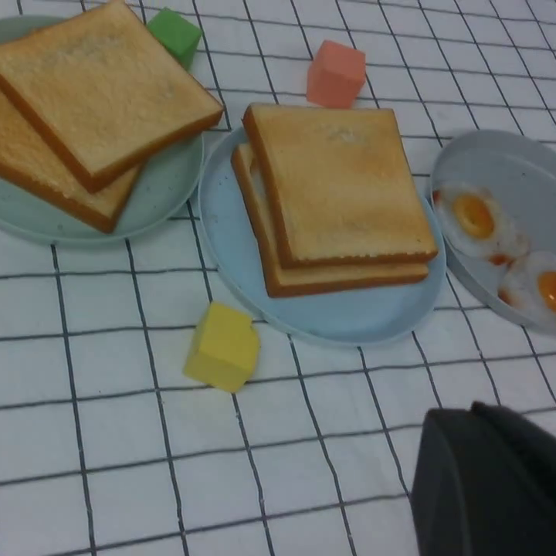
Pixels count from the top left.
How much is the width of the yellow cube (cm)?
From the image, the width of the yellow cube is estimated at 4.1 cm.
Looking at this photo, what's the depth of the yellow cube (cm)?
In camera coordinates, the yellow cube has a depth of 39.3 cm.
